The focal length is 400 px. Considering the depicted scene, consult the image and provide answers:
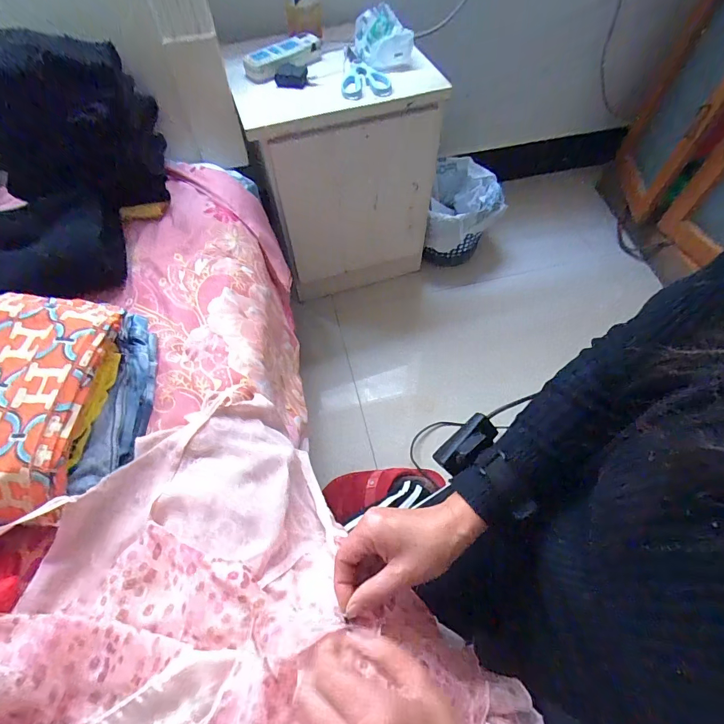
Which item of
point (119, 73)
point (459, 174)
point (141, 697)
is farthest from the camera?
point (459, 174)

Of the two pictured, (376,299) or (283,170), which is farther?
(376,299)

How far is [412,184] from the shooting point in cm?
89.5

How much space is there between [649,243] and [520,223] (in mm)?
371

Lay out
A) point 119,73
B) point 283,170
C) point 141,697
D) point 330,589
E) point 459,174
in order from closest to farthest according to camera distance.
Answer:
point 141,697
point 330,589
point 119,73
point 283,170
point 459,174

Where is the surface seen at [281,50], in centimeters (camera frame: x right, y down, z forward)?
(-15.2, -59.1, 75.0)

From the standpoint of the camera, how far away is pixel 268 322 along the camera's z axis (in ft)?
2.146

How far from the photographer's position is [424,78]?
2.425 feet

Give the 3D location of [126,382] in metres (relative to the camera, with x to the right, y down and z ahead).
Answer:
(-0.303, 0.026, 0.508)

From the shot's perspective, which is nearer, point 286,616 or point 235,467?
point 286,616

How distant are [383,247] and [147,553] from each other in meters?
0.866

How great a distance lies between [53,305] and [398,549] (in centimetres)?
49.2

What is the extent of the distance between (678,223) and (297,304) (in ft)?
3.611

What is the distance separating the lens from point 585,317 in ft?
3.935

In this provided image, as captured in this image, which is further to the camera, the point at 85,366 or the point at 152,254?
the point at 152,254

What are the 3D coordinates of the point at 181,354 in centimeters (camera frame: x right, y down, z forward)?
(-25.3, -1.1, 55.5)

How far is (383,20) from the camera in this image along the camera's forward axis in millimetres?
729

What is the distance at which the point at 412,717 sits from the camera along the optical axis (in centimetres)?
24.9

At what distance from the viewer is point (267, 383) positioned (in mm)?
589

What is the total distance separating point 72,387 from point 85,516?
14.0 cm

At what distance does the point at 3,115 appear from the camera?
22.25 inches

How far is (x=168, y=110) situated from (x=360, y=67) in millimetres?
375

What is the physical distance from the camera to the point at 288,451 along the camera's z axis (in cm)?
51.2
